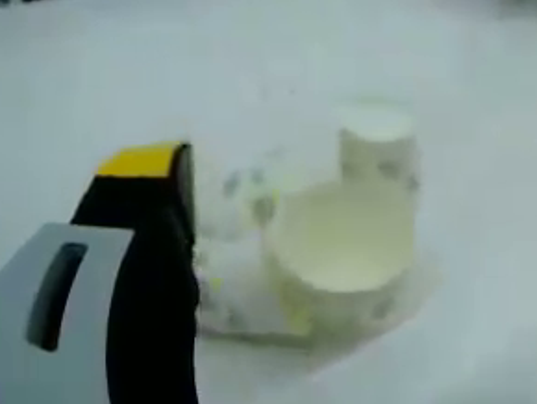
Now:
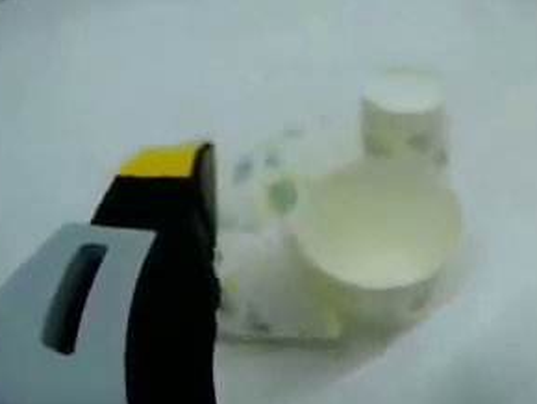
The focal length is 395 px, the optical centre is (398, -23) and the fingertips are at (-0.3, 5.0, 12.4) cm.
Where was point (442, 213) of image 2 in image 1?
[402, 231]
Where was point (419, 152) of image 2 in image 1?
[389, 177]
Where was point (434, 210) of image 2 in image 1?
[395, 228]
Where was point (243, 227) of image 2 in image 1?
[225, 235]
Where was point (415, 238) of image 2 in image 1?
[377, 250]
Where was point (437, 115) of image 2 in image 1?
[408, 145]
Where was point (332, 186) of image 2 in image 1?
[307, 201]
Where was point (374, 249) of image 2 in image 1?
[342, 259]
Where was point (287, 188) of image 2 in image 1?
[268, 202]
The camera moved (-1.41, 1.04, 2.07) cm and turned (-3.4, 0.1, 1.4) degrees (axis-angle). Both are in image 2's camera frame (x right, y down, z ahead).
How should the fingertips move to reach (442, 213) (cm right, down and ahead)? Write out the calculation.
Same point in image 1: (402, 231)
Lens distortion: too large to triangulate
Depth ≈ 15.0 cm
Right of the camera ≈ 1.9 cm
Down from the camera ≈ 10.3 cm
Offset = (right, down, depth) - fingertips = (1.9, 10.3, 15.0) - (-0.3, 5.0, 12.4) = (2.2, 5.3, 2.6) cm
Between the fingers? no
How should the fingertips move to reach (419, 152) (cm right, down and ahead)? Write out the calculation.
Same point in image 1: (389, 177)
Lens distortion: too large to triangulate
Depth ≈ 21.8 cm
Right of the camera ≈ 1.2 cm
Down from the camera ≈ 10.4 cm
Offset = (right, down, depth) - fingertips = (1.2, 10.4, 21.8) - (-0.3, 5.0, 12.4) = (1.5, 5.4, 9.4) cm
Between the fingers? no
